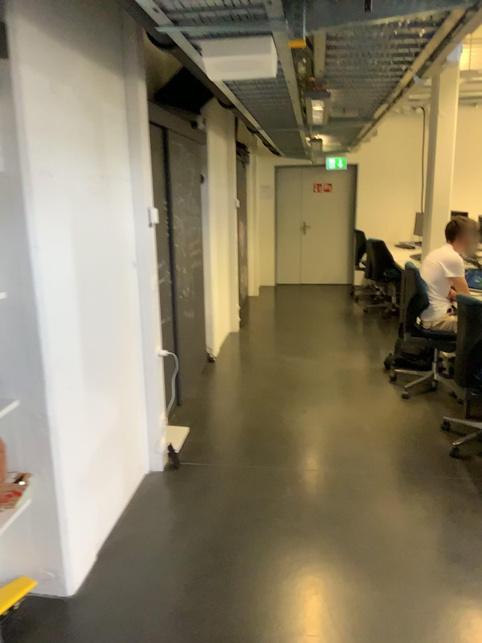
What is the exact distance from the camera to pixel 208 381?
4.59 metres

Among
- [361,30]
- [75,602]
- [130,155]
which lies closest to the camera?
[361,30]

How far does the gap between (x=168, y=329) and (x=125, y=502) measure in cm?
139

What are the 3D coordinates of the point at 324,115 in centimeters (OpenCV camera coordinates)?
(60, -143, 385)

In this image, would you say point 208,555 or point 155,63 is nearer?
point 208,555

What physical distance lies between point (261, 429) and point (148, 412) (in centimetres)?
100

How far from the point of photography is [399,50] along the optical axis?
2230mm

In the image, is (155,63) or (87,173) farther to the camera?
(155,63)

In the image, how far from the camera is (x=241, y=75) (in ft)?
7.29

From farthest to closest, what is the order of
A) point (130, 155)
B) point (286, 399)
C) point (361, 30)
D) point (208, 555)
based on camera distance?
point (286, 399)
point (130, 155)
point (208, 555)
point (361, 30)

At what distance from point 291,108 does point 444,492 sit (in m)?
2.39

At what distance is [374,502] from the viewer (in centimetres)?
278

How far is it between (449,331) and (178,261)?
2.11 meters

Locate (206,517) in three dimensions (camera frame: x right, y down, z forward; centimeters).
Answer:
(-17, 102, 269)

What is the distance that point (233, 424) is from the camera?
12.3ft

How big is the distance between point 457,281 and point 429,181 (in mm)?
1179

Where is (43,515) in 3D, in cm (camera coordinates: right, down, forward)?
(-79, 80, 213)

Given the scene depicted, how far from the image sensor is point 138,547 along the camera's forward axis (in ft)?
8.09

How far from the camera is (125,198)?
8.97 ft

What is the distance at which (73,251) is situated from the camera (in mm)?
2135

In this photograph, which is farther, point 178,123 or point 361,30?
point 178,123

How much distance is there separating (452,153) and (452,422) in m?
2.34

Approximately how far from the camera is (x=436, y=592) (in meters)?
2.15
